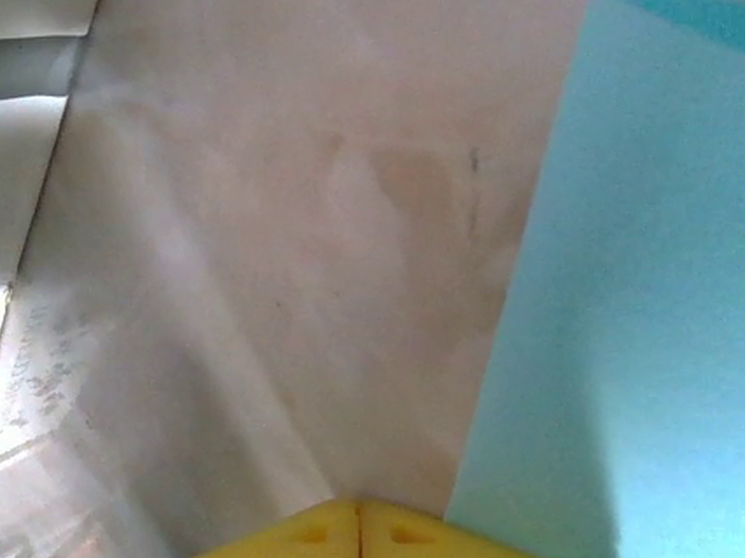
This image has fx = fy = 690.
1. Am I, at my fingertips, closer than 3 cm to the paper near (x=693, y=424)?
No.
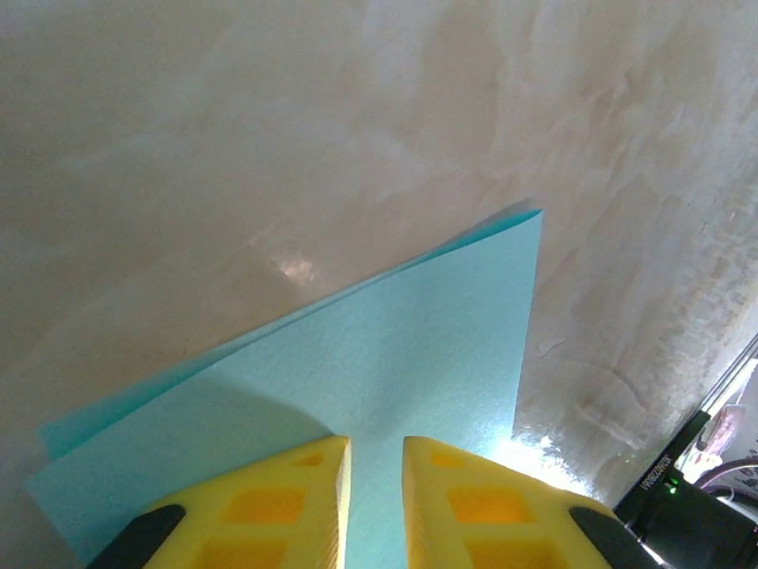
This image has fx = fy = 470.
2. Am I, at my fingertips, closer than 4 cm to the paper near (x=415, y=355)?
Yes.
